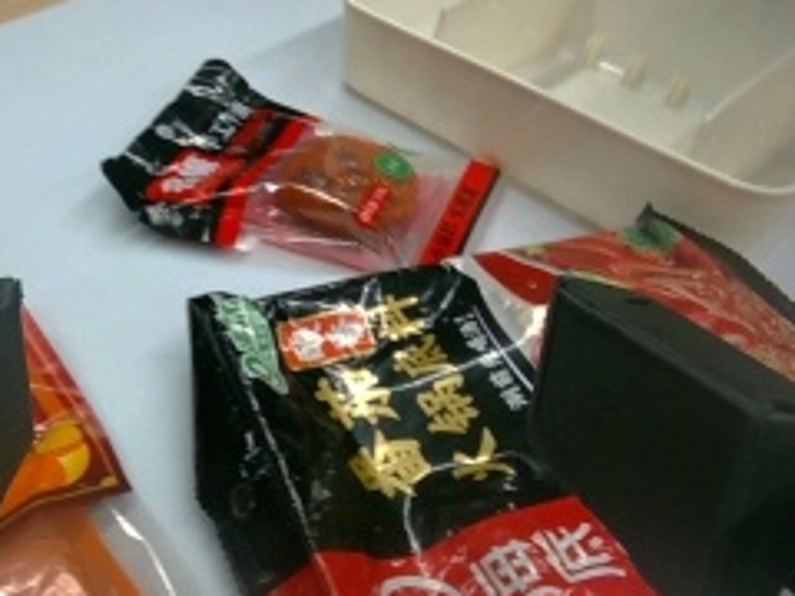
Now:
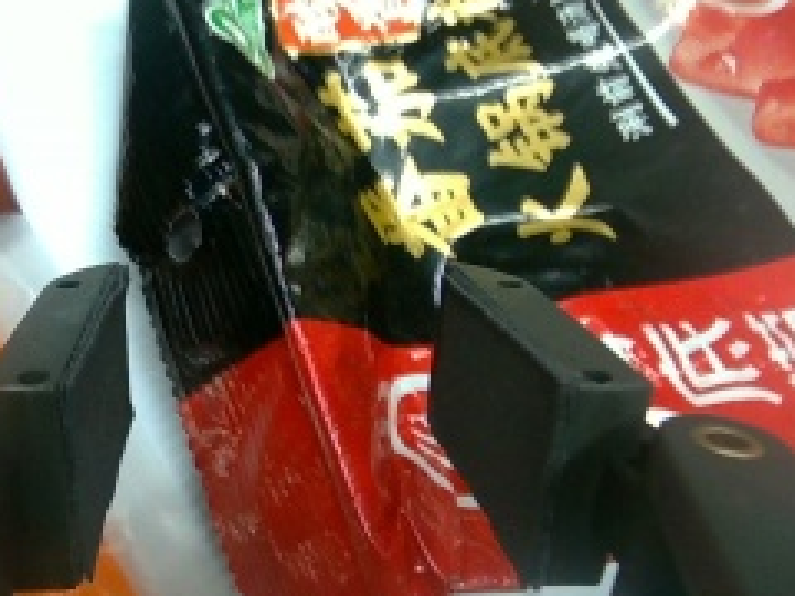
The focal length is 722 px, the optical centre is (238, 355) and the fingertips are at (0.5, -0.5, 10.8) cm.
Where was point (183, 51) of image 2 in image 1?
[230, 385]
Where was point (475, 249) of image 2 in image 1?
[428, 489]
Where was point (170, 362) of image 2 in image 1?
[241, 583]
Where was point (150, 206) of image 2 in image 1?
[218, 483]
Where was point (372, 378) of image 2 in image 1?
[368, 583]
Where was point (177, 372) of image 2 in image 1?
[246, 589]
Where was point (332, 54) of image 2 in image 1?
[322, 366]
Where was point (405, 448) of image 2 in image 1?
out of view
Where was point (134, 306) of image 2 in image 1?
[210, 548]
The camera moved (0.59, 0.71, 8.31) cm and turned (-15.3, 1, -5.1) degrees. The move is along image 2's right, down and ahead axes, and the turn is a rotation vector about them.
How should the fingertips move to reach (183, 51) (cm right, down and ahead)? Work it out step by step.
Same point in image 1: (230, 385)
Lens distortion: small
Corrected for the turn = (230, 385) rotated by (15.3, -1, 5.1) degrees = (223, 188)
Parallax in y = 188 - 51 = 137 px
Pixels from centre = 188 - 355 = -167 px
Depth = (focal length * move down - pixels from centre * move ahead) / parallax = (722 * 0.71 - (-167) * 8.31) / 137 = (512.62 - (-1387.77)) / 137 = 1900.39 / 137 = 13.9 cm
Right of the camera = (x - centre x) * depth / focal length = (183 - 238) * 13.9 / 722 = -1.1 cm
Down from the camera = (y - centre y) * depth / focal length = (51 - 355) * 13.9 / 722 = -5.9 cm
Offset = (right, down, depth) - fingertips = (-1.1, -5.9, 13.9) - (0.5, -0.5, 10.8) = (-1.6, -5.4, 3.1) cm
Would closing now pinch that exact spot? no
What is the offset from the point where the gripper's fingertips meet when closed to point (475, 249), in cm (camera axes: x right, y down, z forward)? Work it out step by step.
Same point in image 1: (428, 489)
Lens distortion: small
Corrected for the turn = (428, 489) rotated by (15.3, -1, 5.1) degrees = (408, 310)
Parallax in x = 408 - 475 = -67 px
Pixels from centre = 408 - 238 = 170 px
Depth = (focal length * move right - pixels from centre * move ahead) / parallax = (722 * 0.59 - 170 * 8.31) / (-67) = (425.98 - 1412.7) / (-67) = -986.72 / (-67) = 14.7 cm
Right of the camera = (x - centre x) * depth / focal length = (475 - 238) * 14.7 / 722 = 4.8 cm
Down from the camera = (y - centre y) * depth / focal length = (249 - 355) * 14.7 / 722 = -2.2 cm
Offset = (right, down, depth) - fingertips = (4.8, -2.2, 14.7) - (0.5, -0.5, 10.8) = (4.3, -1.7, 3.9) cm
Would closing now pinch that exact spot? no
